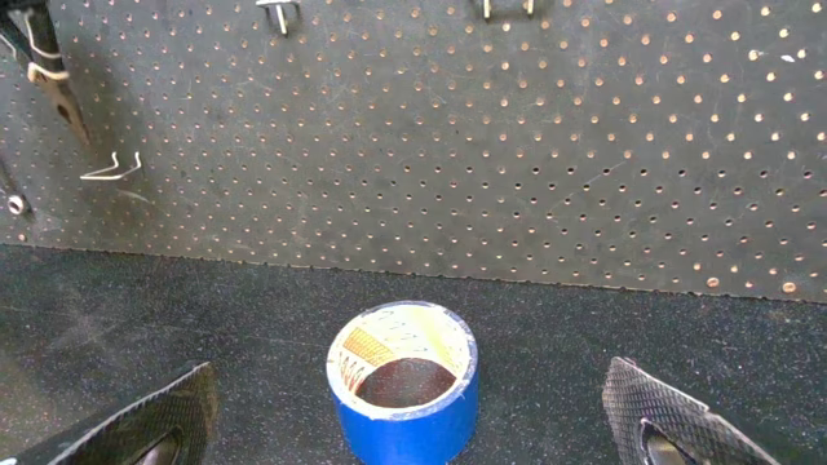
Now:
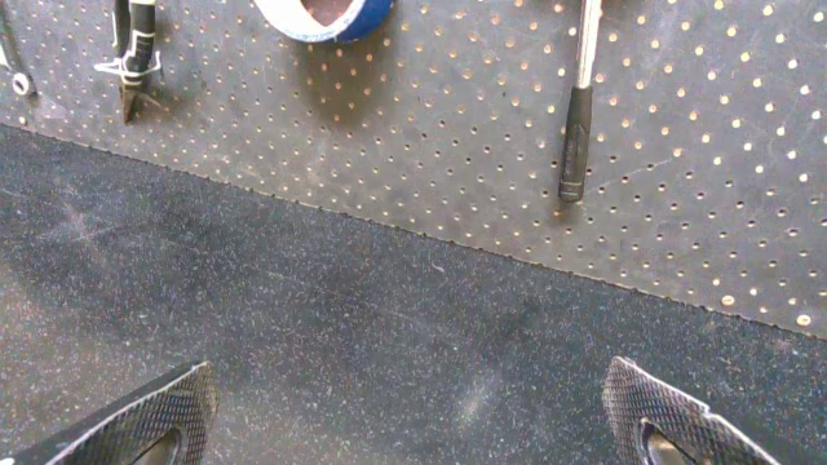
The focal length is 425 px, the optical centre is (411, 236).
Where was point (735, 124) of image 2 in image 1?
[672, 119]
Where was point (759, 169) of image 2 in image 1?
[705, 155]
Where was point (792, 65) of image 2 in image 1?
[707, 59]
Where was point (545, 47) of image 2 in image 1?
[484, 83]
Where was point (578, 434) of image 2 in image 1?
[586, 443]
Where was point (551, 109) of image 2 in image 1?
[503, 137]
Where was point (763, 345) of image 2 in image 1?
[755, 319]
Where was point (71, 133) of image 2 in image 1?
[69, 241]
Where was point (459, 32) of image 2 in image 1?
[404, 85]
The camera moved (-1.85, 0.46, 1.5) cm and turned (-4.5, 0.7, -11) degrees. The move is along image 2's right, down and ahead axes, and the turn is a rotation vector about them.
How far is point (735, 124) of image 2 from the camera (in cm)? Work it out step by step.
Same point in image 1: (672, 119)
Lens distortion: small
Corrected for the turn = (672, 119) rotated by (4.5, -0.7, 11) degrees = (691, 136)
Parallax in x = 691 − 735 = -44 px
Pixels from centre = 691 − 411 = 280 px
Depth = (focal length × move right − pixels from centre × move ahead) / parallax = (425 × (-1.85) − 280 × 1.5) / (-44) = (-786.25 − 420) / (-44) = -1206.25 / (-44) = 27.4 cm
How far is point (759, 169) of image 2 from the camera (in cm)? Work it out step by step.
Same point in image 1: (705, 155)
Lens distortion: small
Corrected for the turn = (705, 155) rotated by (4.5, -0.7, 11) degrees = (714, 179)
Parallax in x = 714 − 759 = -45 px
Pixels from centre = 714 − 411 = 303 px
Depth = (focal length × move right − pixels from centre × move ahead) / parallax = (425 × (-1.85) − 303 × 1.5) / (-45) = (-786.25 − 454.5) / (-45) = -1240.75 / (-45) = 27.6 cm
